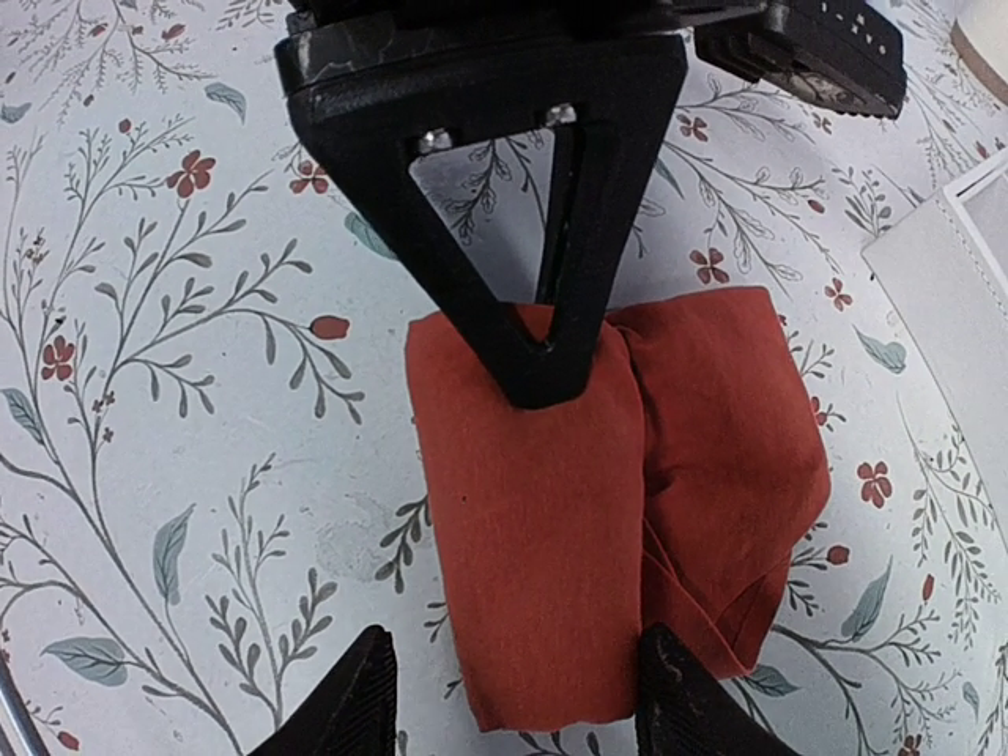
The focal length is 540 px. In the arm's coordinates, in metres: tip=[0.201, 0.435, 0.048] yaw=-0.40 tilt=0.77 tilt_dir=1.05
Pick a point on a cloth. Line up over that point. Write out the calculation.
Cloth: pixel (618, 511)
Spot straight below the gripper: (510, 644)
Gap right in the image ≈ 0.024 m
Gap up in the image ≈ 0.026 m
Image right, in the arm's axes = (cos(yaw), sin(yaw)) = (cos(-0.40), sin(-0.40)) = (0.921, -0.389)
Image up, in the arm's axes = (-sin(yaw), cos(yaw)) = (0.389, 0.921)
Move = gap right × image right + gap up × image up = 0.024 × (0.921, -0.389) + 0.026 × (0.389, 0.921) = (0.032, 0.015) m
New position = tip + move = (0.201, 0.435) + (0.032, 0.015) = (0.233, 0.450) m
Distance to move = √(0.032² + 0.015²) = 0.035 m
Lined up to begin with (within 0.02 m)? 0.035 ≥ 0.02, so no
